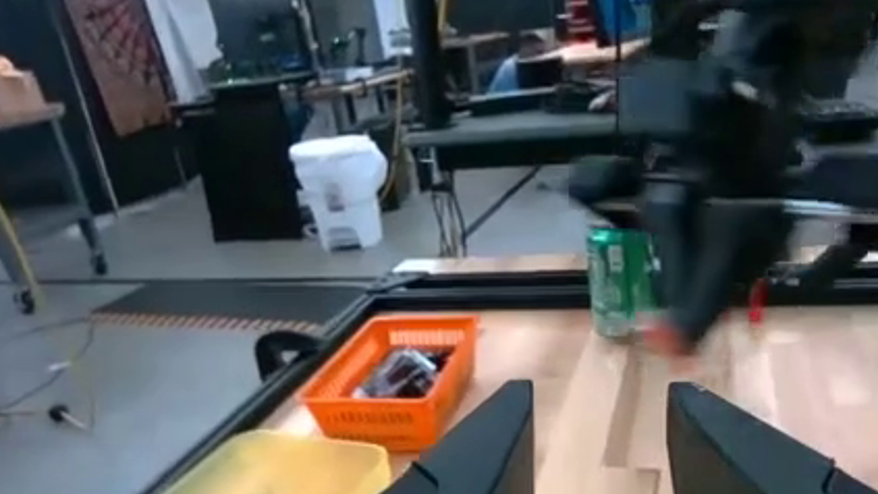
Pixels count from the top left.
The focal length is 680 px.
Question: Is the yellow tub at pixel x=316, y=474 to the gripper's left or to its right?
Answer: left

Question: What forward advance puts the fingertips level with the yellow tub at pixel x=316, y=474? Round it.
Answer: 29 centimetres

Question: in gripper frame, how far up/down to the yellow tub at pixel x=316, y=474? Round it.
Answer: down: 22 centimetres

